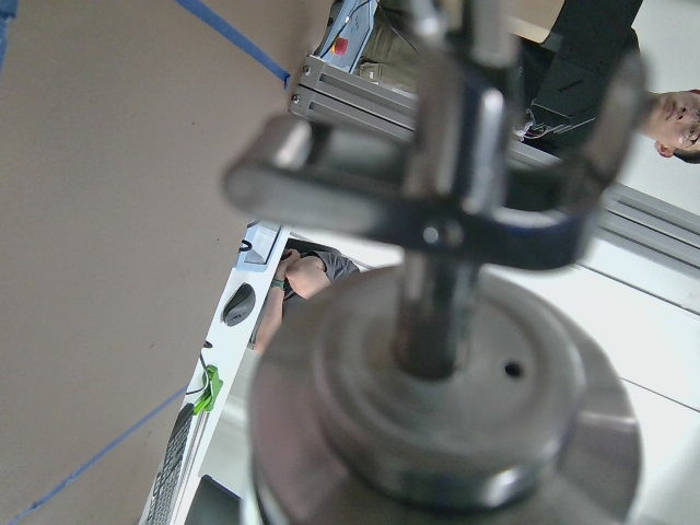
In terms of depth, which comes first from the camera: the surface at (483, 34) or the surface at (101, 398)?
the surface at (483, 34)

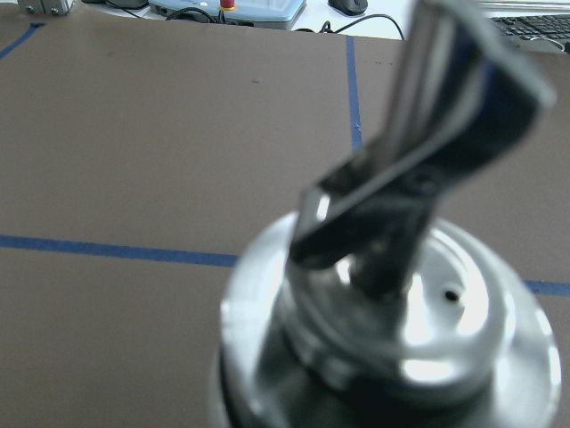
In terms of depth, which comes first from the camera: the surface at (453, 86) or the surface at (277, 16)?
the surface at (453, 86)

